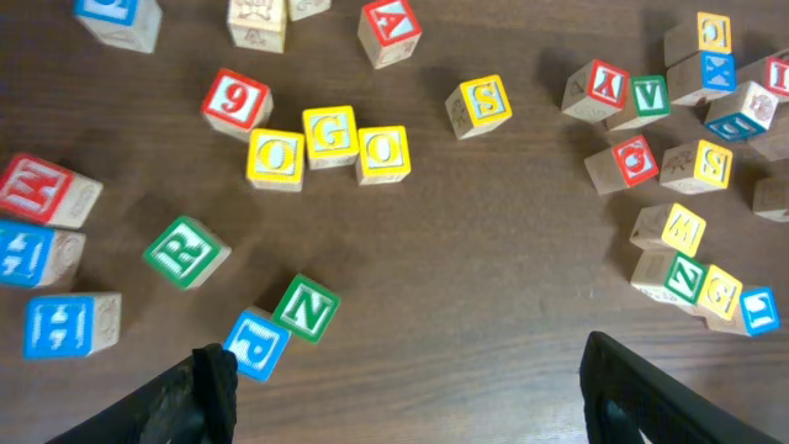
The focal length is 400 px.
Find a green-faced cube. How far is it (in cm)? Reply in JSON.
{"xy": [188, 252], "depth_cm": 22.1}
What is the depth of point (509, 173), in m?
0.298
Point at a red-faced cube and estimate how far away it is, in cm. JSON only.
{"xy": [47, 195], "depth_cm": 21.0}
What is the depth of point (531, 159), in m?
0.302
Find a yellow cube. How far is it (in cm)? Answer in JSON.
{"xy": [275, 160], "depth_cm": 23.5}
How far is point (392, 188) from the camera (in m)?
0.279
